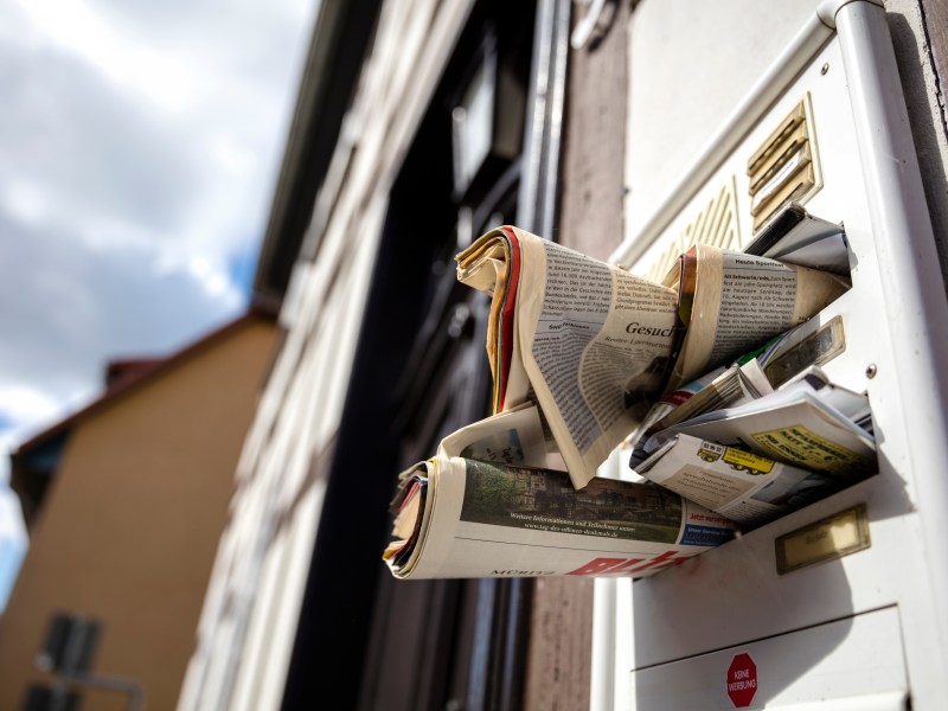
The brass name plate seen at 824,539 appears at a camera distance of 0.735 meters.
